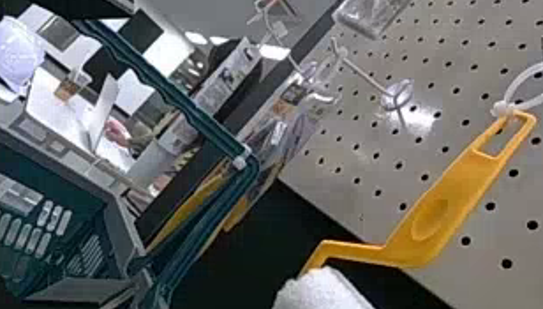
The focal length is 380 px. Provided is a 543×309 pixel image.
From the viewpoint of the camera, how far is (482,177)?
0.529 ft

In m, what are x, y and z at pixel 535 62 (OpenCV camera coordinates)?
(0.215, -0.075, 0.288)

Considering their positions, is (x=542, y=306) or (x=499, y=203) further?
(x=499, y=203)

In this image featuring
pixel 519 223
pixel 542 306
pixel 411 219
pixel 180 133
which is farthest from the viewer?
pixel 180 133

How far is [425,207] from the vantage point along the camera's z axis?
0.561 feet

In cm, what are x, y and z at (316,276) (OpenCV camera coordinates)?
(2.2, 5.8, 18.3)

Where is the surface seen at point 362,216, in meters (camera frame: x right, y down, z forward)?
(0.078, 0.053, 0.321)

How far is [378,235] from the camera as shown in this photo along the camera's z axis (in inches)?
11.77

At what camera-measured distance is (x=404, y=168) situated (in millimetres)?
318

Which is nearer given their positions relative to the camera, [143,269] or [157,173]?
[143,269]

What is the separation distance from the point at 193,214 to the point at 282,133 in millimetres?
92

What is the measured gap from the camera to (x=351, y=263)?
0.322 m

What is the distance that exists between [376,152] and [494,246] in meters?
0.142

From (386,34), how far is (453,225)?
0.353 metres

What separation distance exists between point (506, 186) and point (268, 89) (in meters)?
0.412

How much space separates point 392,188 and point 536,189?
0.110 meters

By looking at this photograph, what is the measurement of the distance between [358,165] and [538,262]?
0.176 m

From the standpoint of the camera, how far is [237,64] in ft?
1.479

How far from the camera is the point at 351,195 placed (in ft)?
1.126

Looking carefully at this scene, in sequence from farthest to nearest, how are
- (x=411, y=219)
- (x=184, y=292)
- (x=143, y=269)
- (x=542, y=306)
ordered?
(x=184, y=292) > (x=143, y=269) > (x=542, y=306) > (x=411, y=219)

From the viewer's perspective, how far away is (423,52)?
39.0 centimetres

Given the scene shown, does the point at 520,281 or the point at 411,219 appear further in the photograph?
the point at 520,281

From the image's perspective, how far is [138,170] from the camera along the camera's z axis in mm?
435
